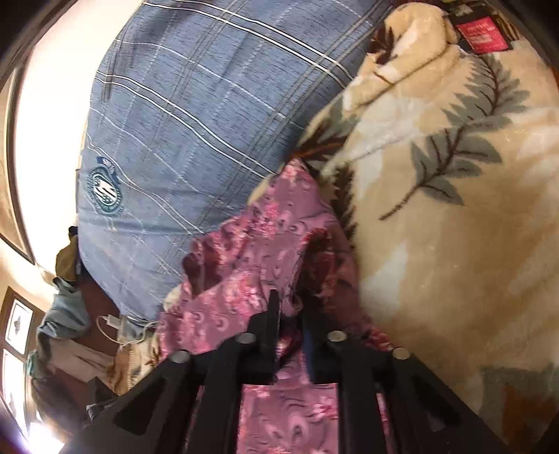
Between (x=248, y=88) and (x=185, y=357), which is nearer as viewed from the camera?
(x=185, y=357)

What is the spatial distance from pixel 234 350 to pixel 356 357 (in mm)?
43

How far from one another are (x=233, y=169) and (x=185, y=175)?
0.274 feet

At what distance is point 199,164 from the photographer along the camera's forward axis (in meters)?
0.287

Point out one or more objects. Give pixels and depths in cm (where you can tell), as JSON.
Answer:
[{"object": "round teal crest", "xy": [104, 190], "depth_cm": 34.0}, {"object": "cream plush blanket", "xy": [436, 209]}, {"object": "blue striped pillow", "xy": [192, 122], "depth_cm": 25.2}]

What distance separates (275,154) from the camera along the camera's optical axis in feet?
0.854

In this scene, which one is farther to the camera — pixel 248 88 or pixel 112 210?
pixel 112 210

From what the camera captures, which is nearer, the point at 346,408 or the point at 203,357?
the point at 346,408

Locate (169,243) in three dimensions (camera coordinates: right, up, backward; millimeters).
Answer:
(-220, -13, -381)

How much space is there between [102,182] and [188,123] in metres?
0.267

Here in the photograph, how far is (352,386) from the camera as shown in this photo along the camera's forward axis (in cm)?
4.9

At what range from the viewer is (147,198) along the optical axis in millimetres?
336

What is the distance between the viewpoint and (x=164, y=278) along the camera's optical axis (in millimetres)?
437

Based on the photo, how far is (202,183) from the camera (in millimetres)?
303

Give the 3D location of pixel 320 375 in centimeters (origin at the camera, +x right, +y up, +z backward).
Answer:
(1.4, -4.8, -6.3)

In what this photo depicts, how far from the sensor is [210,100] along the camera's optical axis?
0.231 m

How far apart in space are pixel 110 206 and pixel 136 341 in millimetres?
386

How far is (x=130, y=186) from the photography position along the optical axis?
0.326 meters
